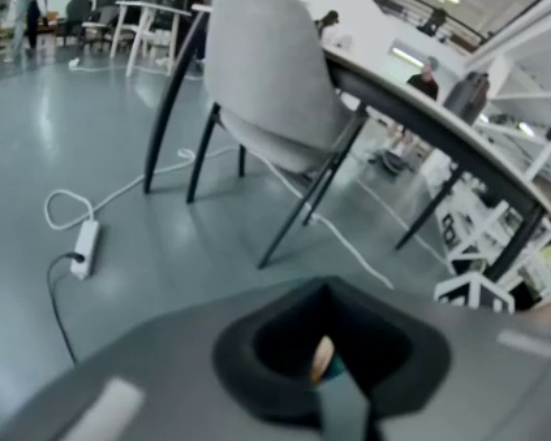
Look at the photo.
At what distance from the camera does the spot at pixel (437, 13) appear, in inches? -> about 79 inches
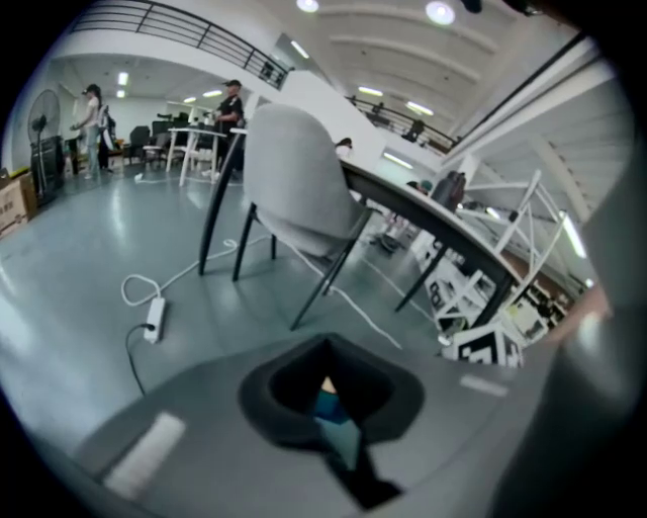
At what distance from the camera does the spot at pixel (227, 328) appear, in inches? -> about 22 inches
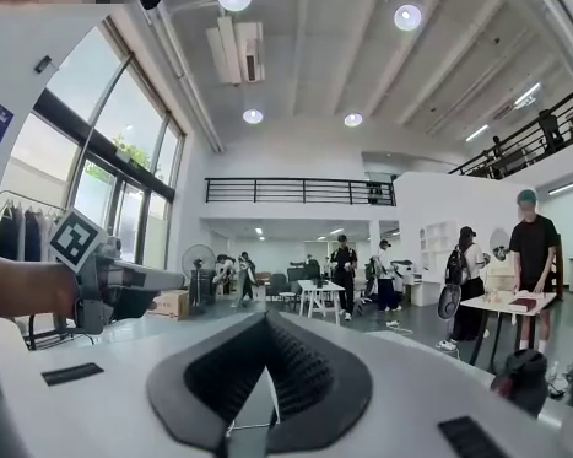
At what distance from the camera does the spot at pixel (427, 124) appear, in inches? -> about 224 inches
